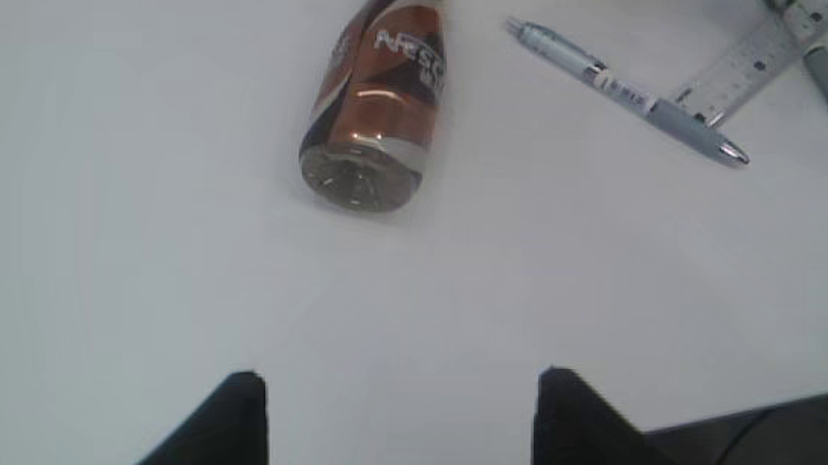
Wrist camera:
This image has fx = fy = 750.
**Would the bottle located at [374, 115] have a smaller row number than the grey pen located at [543, 41] in an image array where row 0 is the top?**
no

**Imagine wiping the image blank with a sideways stroke beginning at the left border. Does the grey pen located at [543, 41] vanish ahead of the centre point?**
no

**Were the wrist camera rolled upside down about its lens axis, would the bottle located at [374, 115] show up to the right or left of the grey pen located at [543, 41]?**
right

**Scanning the photo bottom row first and moving up, which gets encountered later, the grey pen located at [543, 41] or the bottle located at [374, 115]?**
the grey pen

